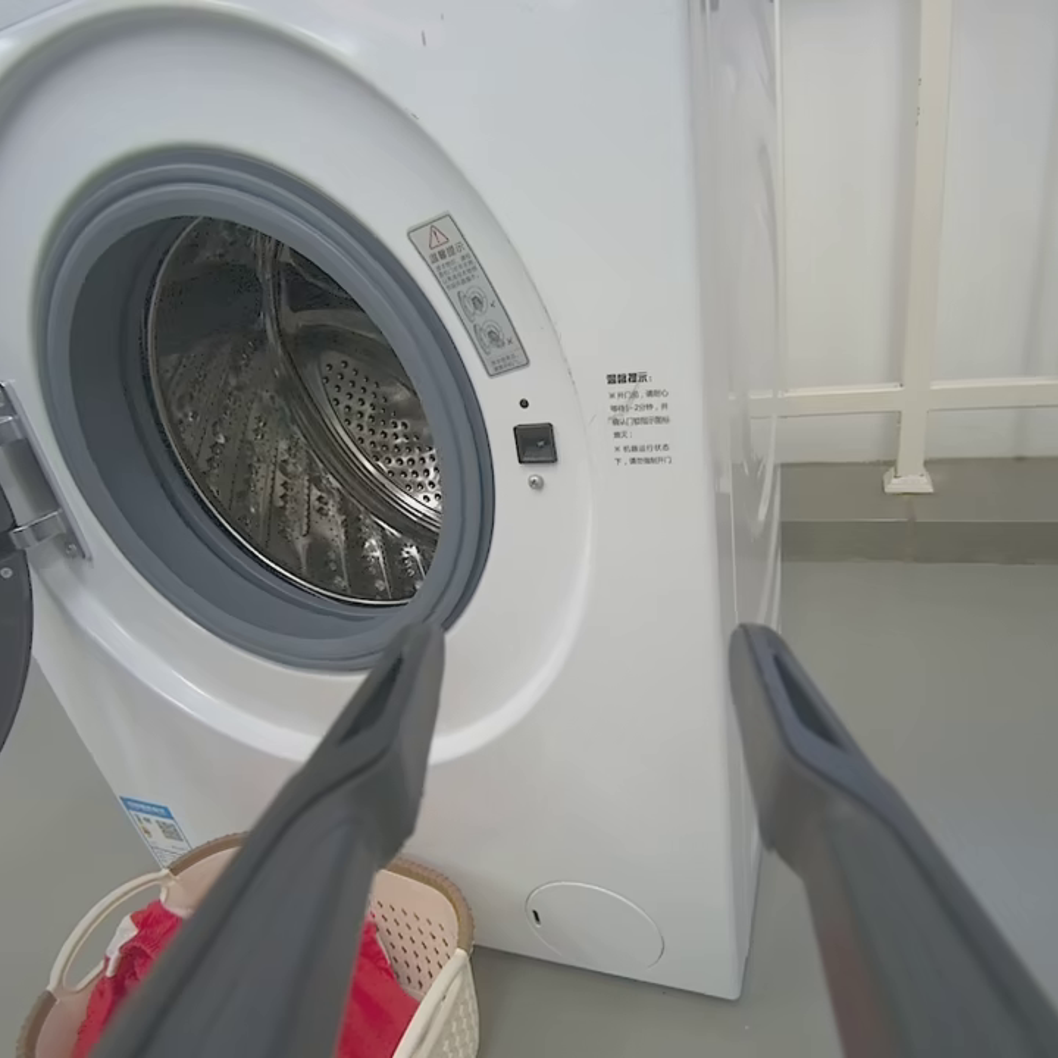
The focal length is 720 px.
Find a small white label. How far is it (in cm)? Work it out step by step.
Position in the image: (639, 413)
Endpoints: (637, 372), (642, 466)
Apparent size = √((642 - 637)² + (466 - 372)²) = 94 px
True size ≈ 4.2 cm
Depth = focal length · true size / apparent size = 720 · 4.2 / 94 = 32.2 cm
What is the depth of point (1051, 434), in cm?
104.6
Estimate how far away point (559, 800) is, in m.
0.44
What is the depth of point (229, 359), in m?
0.60
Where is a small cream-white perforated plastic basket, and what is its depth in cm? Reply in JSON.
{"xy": [418, 905], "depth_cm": 49.7}
